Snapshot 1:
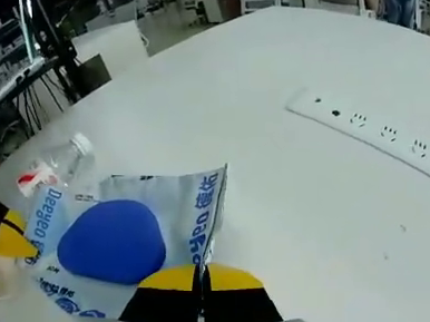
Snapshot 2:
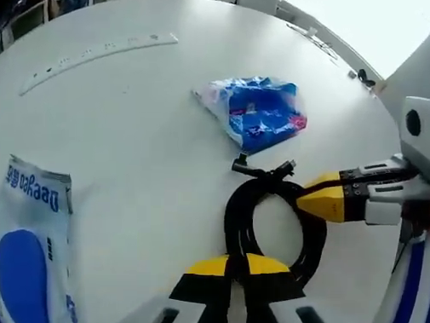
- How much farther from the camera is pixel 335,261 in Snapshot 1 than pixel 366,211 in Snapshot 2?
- 1.8 in.
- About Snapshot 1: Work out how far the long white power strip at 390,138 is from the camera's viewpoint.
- About 8.1 in.
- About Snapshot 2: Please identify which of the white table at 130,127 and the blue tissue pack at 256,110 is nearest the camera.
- The white table.
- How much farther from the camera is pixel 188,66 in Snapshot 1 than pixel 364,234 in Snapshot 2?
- 11.1 in.
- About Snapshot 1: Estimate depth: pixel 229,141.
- About 10.3 in.
